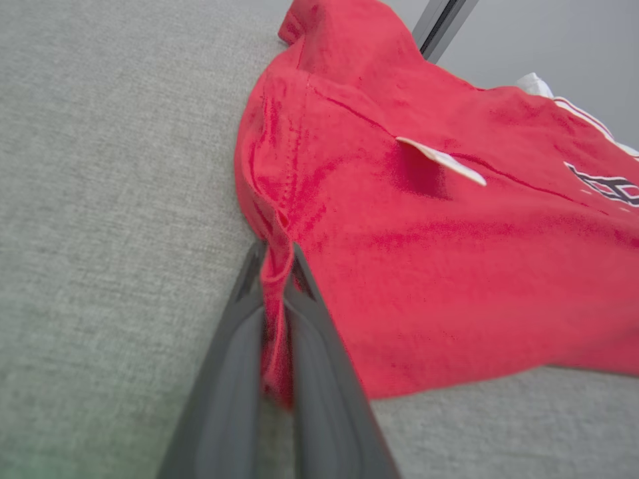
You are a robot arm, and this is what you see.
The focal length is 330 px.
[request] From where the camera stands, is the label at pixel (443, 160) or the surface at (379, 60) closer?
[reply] The label at pixel (443, 160).
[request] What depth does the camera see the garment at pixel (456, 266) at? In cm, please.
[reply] 13.2 centimetres.
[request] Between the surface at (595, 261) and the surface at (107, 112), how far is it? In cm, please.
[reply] 22.5 centimetres.
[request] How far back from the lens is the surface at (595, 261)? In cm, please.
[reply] 16.4 centimetres.
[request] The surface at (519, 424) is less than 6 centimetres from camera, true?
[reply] No.
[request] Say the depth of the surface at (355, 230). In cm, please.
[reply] 12.3 centimetres.
